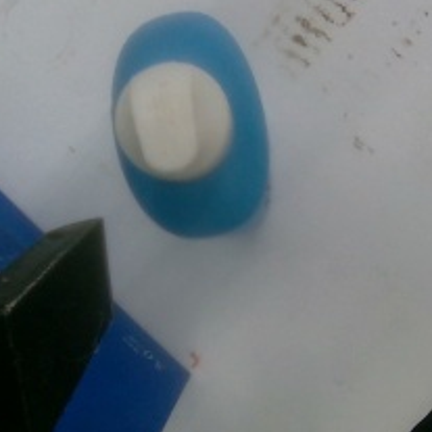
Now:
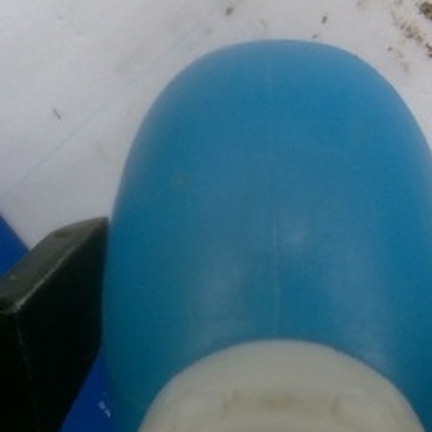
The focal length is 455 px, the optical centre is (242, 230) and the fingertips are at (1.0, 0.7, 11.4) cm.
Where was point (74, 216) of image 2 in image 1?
[77, 216]
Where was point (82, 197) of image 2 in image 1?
[95, 201]
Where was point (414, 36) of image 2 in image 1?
[293, 56]
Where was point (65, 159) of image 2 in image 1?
[80, 178]
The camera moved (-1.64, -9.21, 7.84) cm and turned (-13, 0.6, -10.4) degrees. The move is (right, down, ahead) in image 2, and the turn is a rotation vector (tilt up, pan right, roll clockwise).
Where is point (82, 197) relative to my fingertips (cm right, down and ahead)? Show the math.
In image 1: (95, 201)
Lens distortion: small
With the camera's turn undone = (95, 201) rotated by (13, -0.6, 10.4) degrees = (100, 66)
Disparity in y = 66 - 197 = -131 px
Pixels from centre = 66 - 230 = -164 px
Depth = (focal length · move down - pixels from centre · move ahead) / disparity = (455 · (-9.21) - (-164) · 7.84) / (-131) = (-4190.55 - (-1285.76)) / (-131) = -2904.79 / (-131) = 22.2 cm
Right of the camera = (x - centre x) · depth / focal length = (82 - 242) · 22.2 / 455 = -7.8 cm
Down from the camera = (y - centre y) · depth / focal length = (197 - 230) · 22.2 / 455 = -1.6 cm
From the fingertips = (right, down, depth) - fingertips = (-7.8, -1.6, 22.2) - (1.0, 0.7, 11.4) = (-8.8, -2.3, 10.8) cm
Would the fingertips close on that exact spot? no
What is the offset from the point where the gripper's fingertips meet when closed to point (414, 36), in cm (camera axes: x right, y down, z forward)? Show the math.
In image 1: (293, 56)
Lens distortion: small
With the camera's turn undone = (293, 56) rotated by (13, -0.6, 10.4) degrees = (338, -61)
Disparity in y = -61 - 36 = -97 px
Pixels from centre = -61 - 230 = -291 px
Depth = (focal length · move down - pixels from centre · move ahead) / disparity = (455 · (-9.21) - (-291) · 7.84) / (-97) = (-4190.55 - (-2281.44)) / (-97) = -1909.11 / (-97) = 19.7 cm
Right of the camera = (x - centre x) · depth / focal length = (414 - 242) · 19.7 / 455 = 7.4 cm
Down from the camera = (y - centre y) · depth / focal length = (36 - 230) · 19.7 / 455 = -8.4 cm
From the fingertips = (right, down, depth) - fingertips = (7.4, -8.4, 19.7) - (1.0, 0.7, 11.4) = (6.4, -9.1, 8.3) cm
Would the fingertips close on that exact spot? no
